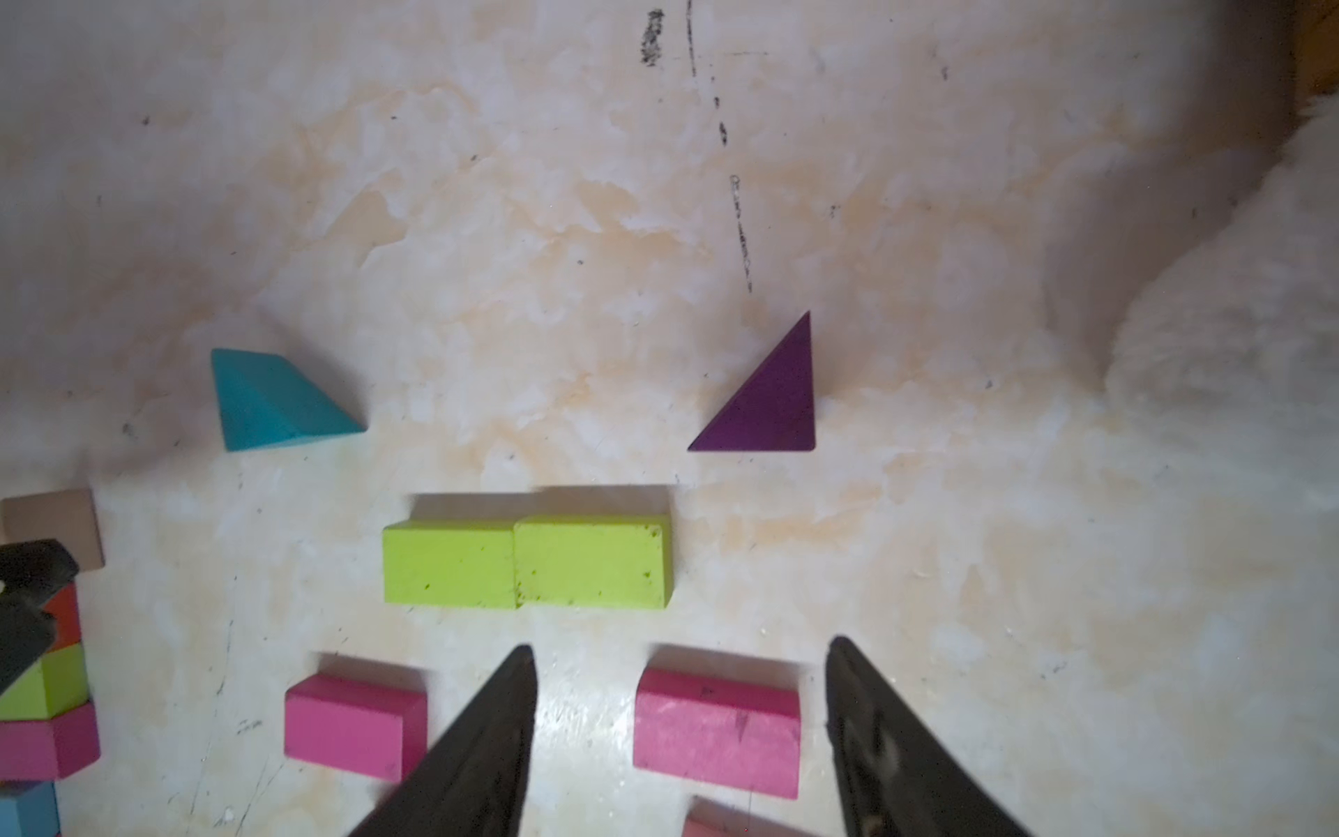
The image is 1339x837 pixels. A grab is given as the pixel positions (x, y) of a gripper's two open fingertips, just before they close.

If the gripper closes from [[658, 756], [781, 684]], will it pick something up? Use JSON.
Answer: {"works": false, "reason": "too_narrow"}

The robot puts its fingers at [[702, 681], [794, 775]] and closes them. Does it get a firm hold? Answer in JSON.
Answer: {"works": false, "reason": "finger_hits_object"}

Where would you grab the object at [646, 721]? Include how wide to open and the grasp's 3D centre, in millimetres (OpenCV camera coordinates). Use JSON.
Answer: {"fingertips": [[716, 790], [720, 651]], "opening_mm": 50, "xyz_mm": [17, 109, 178]}

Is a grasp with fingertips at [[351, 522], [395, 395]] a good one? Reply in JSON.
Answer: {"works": false, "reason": "misses"}

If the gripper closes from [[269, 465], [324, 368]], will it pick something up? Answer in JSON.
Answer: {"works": true}

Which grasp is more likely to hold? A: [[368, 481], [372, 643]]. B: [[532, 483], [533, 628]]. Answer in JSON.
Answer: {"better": "B", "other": "misses"}

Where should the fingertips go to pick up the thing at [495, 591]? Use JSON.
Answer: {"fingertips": [[524, 486], [534, 626]]}

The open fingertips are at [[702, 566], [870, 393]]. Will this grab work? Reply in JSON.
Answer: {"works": false, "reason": "slips"}

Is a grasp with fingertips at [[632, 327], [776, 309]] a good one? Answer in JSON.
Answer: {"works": false, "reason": "finger_hits_object"}

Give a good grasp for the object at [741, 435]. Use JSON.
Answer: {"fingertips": [[725, 363], [829, 469]]}

